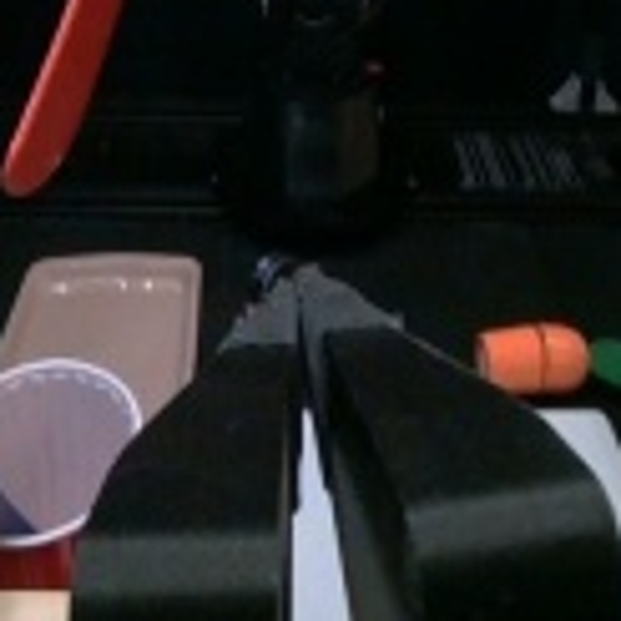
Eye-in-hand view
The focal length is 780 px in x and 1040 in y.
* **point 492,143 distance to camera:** 891 mm
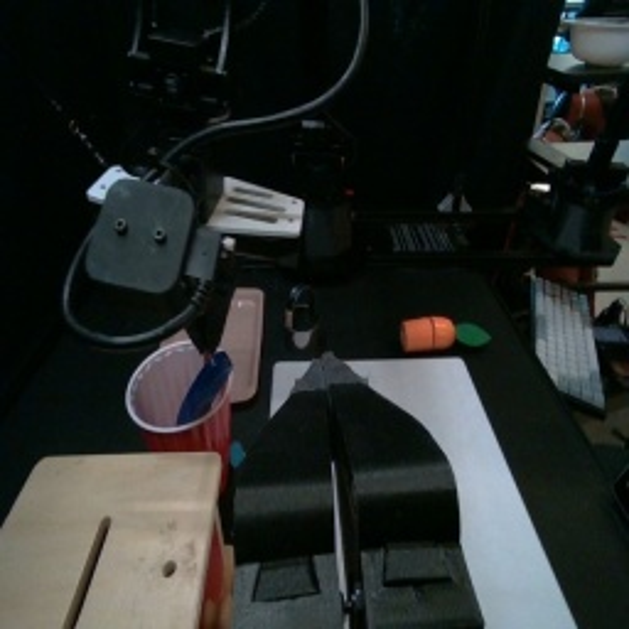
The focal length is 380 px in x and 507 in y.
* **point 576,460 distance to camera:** 453 mm
